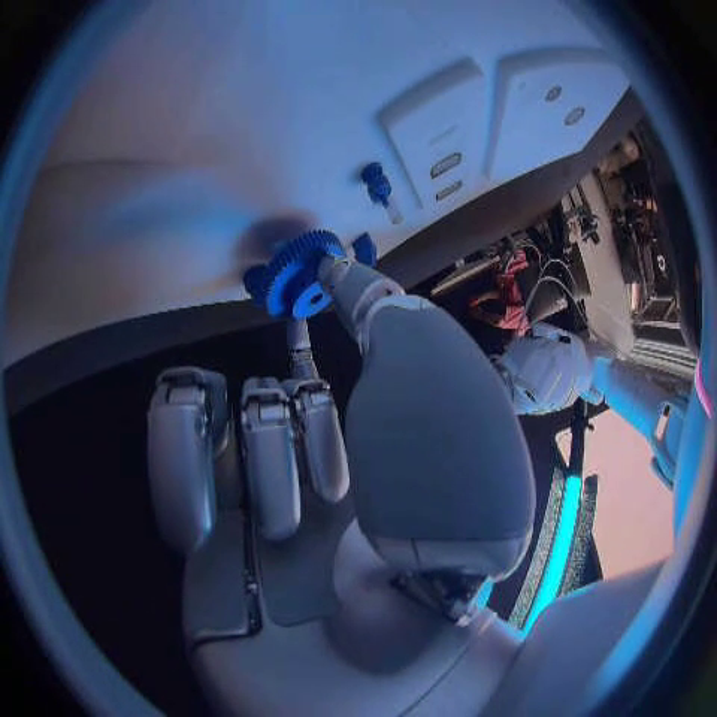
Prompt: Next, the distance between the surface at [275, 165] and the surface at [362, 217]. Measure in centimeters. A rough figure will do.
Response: 9

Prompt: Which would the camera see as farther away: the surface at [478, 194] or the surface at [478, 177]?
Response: surface at [478, 194]

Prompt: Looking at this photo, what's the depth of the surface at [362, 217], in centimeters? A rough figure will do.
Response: 15

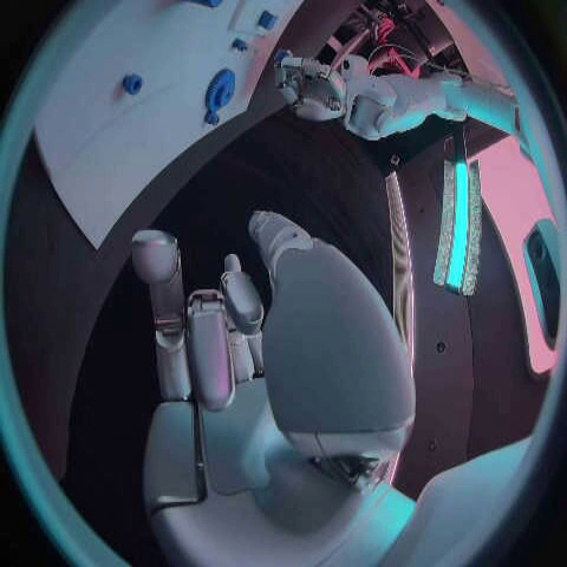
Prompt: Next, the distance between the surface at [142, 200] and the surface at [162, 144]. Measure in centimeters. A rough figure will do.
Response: 8

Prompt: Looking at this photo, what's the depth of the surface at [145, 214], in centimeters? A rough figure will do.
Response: 22

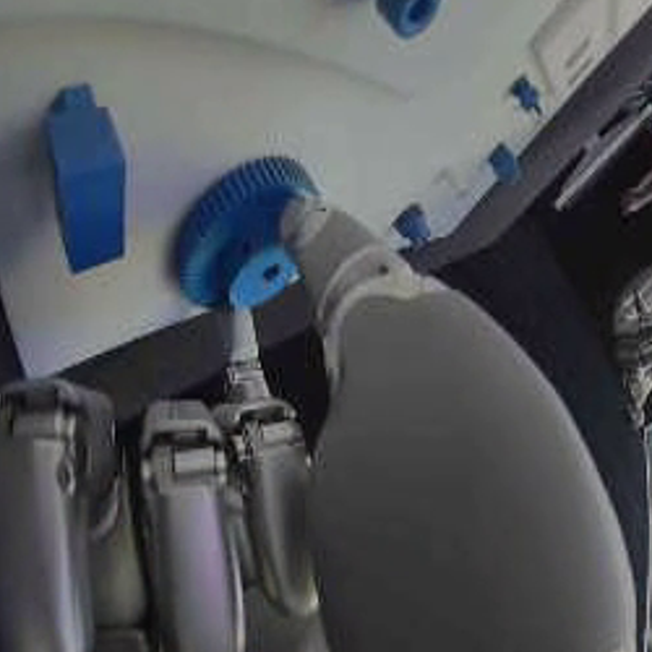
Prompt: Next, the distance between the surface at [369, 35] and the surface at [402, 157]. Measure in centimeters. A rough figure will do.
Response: 10

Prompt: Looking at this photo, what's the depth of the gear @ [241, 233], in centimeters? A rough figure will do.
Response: 12

